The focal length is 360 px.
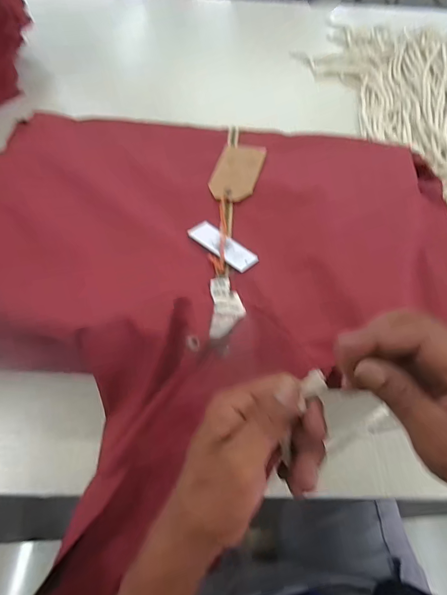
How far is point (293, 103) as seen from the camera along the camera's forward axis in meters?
0.79

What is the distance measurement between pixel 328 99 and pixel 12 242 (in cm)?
69.3

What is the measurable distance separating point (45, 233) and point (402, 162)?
0.46 m

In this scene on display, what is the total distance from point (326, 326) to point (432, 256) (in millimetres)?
155

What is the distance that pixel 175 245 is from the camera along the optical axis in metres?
0.40

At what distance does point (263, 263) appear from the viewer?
397mm

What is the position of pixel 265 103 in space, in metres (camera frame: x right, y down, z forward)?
(0.097, -0.449, 0.813)

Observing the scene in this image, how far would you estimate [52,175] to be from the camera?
0.42m

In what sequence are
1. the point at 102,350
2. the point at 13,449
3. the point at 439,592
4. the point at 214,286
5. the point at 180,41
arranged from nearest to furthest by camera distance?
the point at 102,350 < the point at 214,286 < the point at 13,449 < the point at 439,592 < the point at 180,41

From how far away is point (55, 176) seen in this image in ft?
1.38

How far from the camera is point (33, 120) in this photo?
0.51 metres

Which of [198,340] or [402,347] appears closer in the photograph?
[402,347]

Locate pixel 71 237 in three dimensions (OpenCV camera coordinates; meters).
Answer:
(-0.161, -0.064, 0.382)

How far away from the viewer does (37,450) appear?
0.51 m

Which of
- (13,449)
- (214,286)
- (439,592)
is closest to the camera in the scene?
(214,286)

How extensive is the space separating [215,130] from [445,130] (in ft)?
1.37

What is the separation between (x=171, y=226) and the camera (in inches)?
16.53

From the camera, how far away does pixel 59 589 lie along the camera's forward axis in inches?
12.43

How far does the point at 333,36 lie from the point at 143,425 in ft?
3.26

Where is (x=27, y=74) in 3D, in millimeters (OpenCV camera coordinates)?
(-392, -447, 714)

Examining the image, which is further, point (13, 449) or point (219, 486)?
point (13, 449)

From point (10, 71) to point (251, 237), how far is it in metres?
0.60
